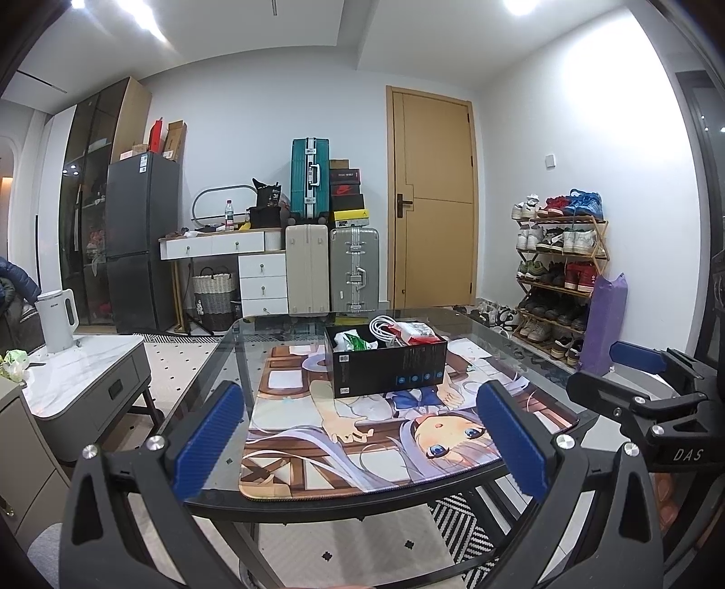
Can you tell how far the green packet at column 351, row 341 is from the camera? Use a full sentence. Seen from the camera, the green packet at column 351, row 341 lies at a depth of 43.5 centimeters.
At what distance from the camera does the red-white pouch at column 415, row 333 appear? Use a full sentence. Along the camera's viewing axis, the red-white pouch at column 415, row 333 is 40.2 centimeters out.
Depth of the spot at column 288, row 97 from the viewer? Use a full sentence. From the viewpoint of this photo, the spot at column 288, row 97 is 197.5 centimeters away.
